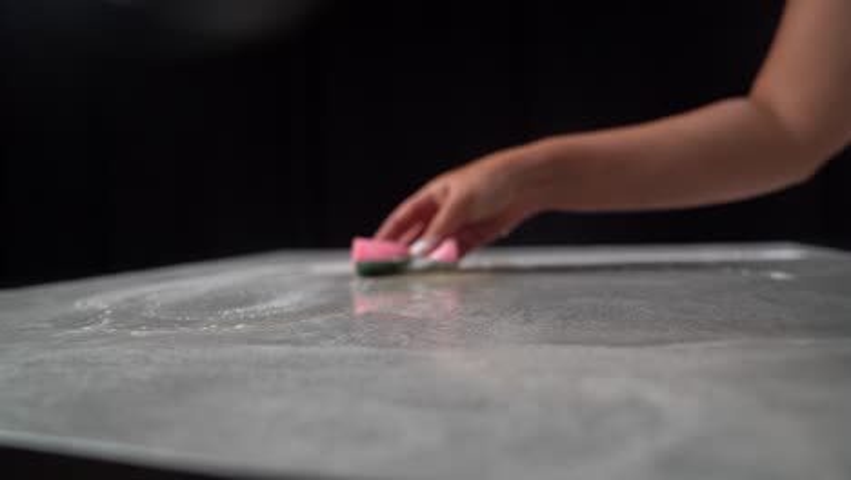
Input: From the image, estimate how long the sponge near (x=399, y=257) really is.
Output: Around 3.5in
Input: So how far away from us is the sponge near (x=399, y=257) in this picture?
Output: Around 35.6in
